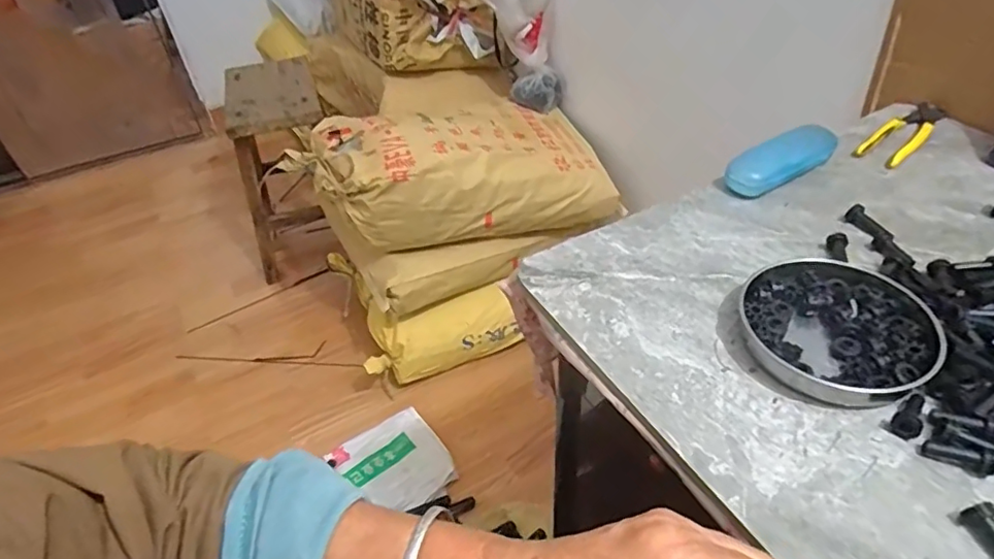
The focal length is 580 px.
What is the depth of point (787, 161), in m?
0.612
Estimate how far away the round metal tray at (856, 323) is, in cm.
45.7
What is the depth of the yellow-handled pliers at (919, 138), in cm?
67.9
